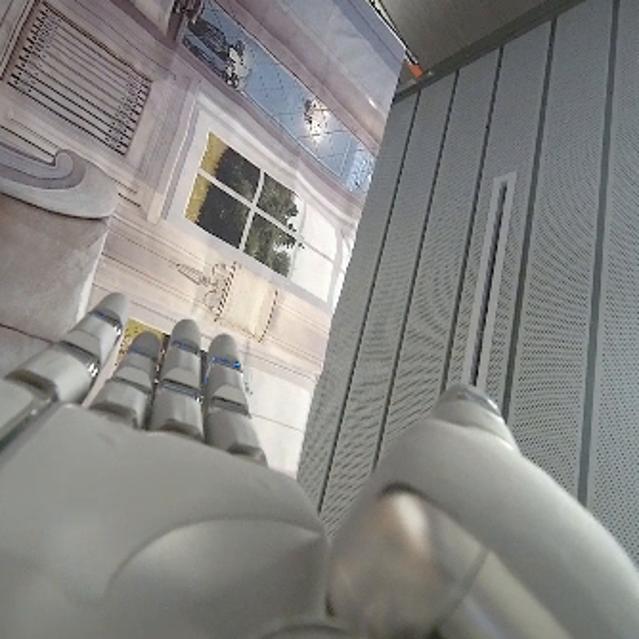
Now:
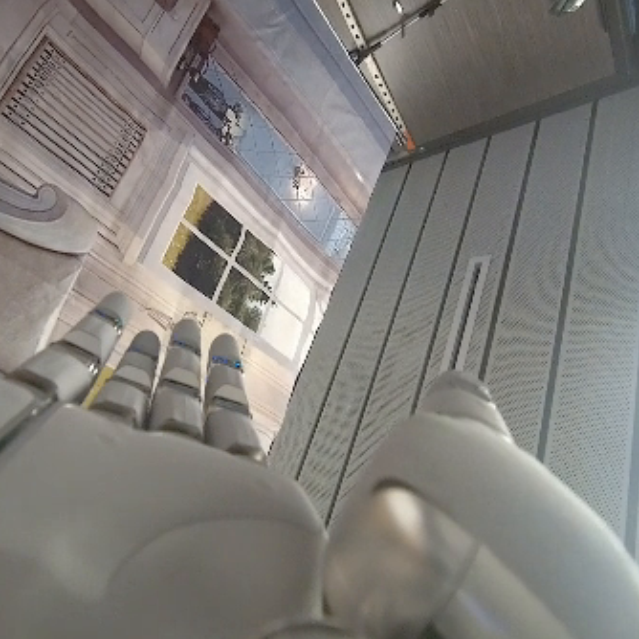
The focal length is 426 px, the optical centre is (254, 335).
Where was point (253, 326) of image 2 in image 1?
[283, 270]
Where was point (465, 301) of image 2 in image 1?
[494, 222]
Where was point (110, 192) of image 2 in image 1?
[124, 150]
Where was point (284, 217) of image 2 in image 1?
[300, 155]
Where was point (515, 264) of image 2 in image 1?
[544, 175]
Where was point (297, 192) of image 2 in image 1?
[311, 127]
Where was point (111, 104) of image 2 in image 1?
[113, 58]
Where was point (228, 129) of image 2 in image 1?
[233, 69]
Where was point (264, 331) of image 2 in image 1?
[295, 275]
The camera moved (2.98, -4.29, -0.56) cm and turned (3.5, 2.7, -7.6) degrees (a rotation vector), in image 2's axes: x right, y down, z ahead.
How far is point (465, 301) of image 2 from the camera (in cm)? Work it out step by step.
Match in image 1: (494, 222)
Lens distortion: small, but non-square pixels can throw off triangulation
Depth by eye ~ 138.5 cm
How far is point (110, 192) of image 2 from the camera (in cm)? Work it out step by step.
Match in image 1: (124, 150)
Lens distortion: small, but non-square pixels can throw off triangulation
Depth by eye ~ 69.9 cm
